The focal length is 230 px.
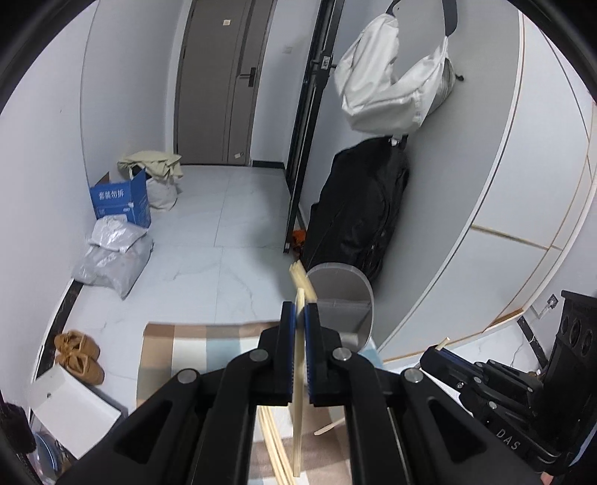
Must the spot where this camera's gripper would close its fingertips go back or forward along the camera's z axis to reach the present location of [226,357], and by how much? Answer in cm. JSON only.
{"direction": "forward", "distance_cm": 21.9}

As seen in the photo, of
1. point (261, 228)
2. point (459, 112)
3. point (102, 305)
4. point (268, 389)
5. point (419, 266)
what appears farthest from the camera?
point (261, 228)

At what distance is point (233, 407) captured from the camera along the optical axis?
5.3 cm

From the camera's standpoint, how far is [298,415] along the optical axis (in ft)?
0.349

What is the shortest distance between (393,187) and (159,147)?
2.165m

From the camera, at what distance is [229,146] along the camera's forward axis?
210.2 cm

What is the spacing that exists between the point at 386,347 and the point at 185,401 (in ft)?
2.164

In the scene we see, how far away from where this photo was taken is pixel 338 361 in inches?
2.88

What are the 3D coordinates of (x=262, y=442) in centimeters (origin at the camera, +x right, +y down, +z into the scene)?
(-5.0, 26.7, 24.7)

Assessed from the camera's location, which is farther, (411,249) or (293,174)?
(293,174)

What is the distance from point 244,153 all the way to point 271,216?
1082 millimetres

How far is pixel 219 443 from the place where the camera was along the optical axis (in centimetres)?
4.0

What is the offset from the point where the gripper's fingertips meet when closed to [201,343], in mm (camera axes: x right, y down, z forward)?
(-168, 119, 227)

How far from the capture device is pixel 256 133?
2.065 m

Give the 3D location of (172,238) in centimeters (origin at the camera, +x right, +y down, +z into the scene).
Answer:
(-70.3, -9.8, 116.2)

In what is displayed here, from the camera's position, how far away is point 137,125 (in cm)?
118.7

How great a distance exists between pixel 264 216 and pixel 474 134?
1.371 meters

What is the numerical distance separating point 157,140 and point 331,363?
7.534ft

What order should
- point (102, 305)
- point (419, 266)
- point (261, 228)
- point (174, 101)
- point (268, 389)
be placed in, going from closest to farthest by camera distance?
point (268, 389)
point (419, 266)
point (102, 305)
point (261, 228)
point (174, 101)

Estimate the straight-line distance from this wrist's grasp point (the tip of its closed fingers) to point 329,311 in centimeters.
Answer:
18.9

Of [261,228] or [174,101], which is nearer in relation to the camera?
[261,228]

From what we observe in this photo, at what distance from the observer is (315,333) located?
9.0 centimetres

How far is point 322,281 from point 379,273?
1.143ft

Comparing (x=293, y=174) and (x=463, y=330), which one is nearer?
(x=463, y=330)

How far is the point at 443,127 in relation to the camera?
351mm

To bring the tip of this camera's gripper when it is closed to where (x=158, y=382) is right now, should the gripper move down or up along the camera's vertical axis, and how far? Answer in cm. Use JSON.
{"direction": "down", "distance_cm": 16.7}

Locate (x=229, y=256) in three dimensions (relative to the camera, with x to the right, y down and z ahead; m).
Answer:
(-0.349, 0.001, 1.154)
